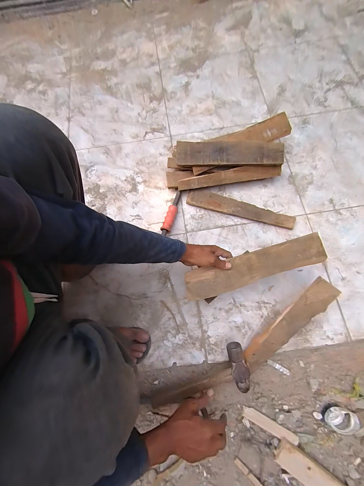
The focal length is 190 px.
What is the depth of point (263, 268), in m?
0.466
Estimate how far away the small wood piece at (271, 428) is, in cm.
51.5
